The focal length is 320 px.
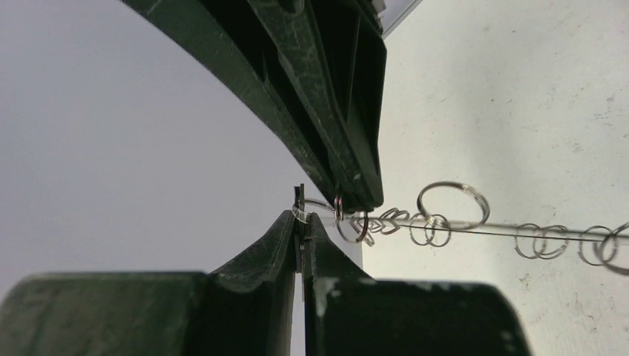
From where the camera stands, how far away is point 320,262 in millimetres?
86

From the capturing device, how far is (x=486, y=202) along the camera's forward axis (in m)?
0.48

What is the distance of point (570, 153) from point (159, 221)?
631 mm

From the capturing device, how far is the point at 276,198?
712 millimetres

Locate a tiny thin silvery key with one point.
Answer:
(301,199)

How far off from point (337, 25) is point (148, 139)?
574mm

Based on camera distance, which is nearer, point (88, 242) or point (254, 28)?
point (254, 28)

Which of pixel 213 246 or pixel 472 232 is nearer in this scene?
pixel 472 232

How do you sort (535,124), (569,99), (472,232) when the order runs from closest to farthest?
(569,99) < (535,124) < (472,232)

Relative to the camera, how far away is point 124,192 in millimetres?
554

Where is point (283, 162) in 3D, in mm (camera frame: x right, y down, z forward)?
(-67, -45, 751)

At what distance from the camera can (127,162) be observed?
57.1 centimetres

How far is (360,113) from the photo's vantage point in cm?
13.6

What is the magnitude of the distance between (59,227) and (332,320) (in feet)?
2.00

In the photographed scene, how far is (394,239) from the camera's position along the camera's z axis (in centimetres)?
65.1

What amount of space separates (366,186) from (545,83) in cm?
45.4

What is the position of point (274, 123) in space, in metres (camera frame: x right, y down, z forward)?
(-0.015, -0.022, 0.122)

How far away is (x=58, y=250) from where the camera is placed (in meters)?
0.48
